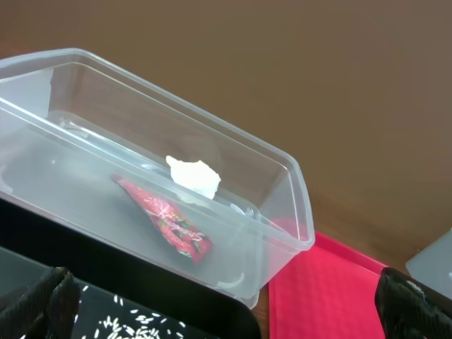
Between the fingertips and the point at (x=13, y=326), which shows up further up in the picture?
the fingertips
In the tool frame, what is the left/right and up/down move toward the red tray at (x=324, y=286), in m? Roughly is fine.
0.12 meters to the right / 0.23 meters down
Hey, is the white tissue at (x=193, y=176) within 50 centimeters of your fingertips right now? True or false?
true
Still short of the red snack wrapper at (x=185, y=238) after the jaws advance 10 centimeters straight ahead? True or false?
true
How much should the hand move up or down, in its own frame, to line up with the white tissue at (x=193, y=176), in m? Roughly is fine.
0.10 meters down
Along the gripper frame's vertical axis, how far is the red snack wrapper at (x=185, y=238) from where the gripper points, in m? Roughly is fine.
0.10 meters down
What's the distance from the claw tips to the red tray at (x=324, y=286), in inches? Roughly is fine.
13 inches
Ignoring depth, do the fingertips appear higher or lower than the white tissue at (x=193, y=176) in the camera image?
lower
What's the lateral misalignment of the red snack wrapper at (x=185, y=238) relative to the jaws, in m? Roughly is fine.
0.04 meters to the left
